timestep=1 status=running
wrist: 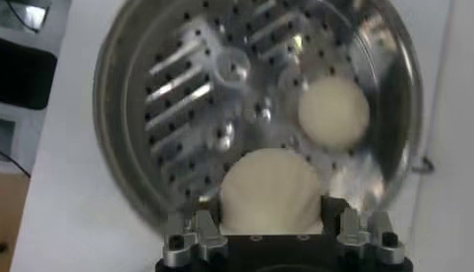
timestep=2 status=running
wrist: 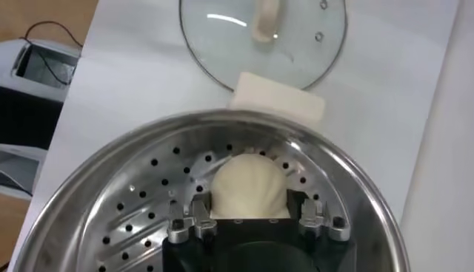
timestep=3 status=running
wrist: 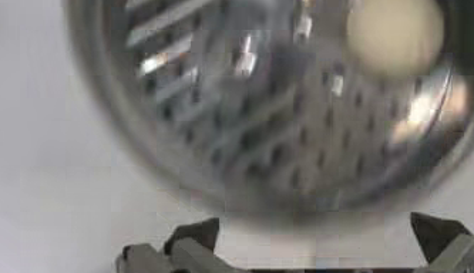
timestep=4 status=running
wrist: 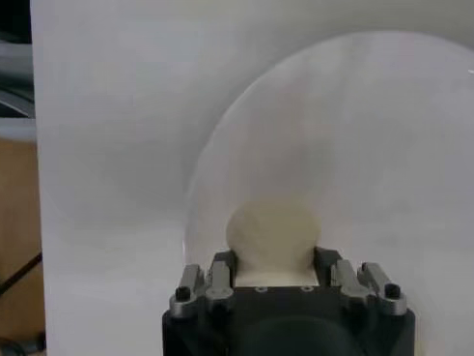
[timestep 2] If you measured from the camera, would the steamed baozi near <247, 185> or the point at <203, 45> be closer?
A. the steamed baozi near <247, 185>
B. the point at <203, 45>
A
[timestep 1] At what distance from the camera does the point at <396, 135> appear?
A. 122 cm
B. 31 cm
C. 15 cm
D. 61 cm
B
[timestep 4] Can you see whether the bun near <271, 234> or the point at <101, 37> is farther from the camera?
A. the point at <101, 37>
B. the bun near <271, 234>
A
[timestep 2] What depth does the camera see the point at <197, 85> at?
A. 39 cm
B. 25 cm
A
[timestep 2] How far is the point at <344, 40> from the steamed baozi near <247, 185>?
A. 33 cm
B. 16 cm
A
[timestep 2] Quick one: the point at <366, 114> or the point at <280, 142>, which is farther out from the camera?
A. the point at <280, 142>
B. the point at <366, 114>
B
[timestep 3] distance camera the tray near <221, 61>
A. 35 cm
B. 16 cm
A
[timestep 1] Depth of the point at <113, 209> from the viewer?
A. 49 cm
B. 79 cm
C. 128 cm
A
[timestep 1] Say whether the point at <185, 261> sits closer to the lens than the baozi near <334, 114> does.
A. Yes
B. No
A
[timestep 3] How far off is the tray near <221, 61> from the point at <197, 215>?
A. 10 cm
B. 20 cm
B
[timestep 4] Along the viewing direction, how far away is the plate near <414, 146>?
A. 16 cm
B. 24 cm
B
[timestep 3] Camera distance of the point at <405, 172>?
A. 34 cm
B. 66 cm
A
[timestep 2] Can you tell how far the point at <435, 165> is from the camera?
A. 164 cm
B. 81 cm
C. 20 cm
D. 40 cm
D
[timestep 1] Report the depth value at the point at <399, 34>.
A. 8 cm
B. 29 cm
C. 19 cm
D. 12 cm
B
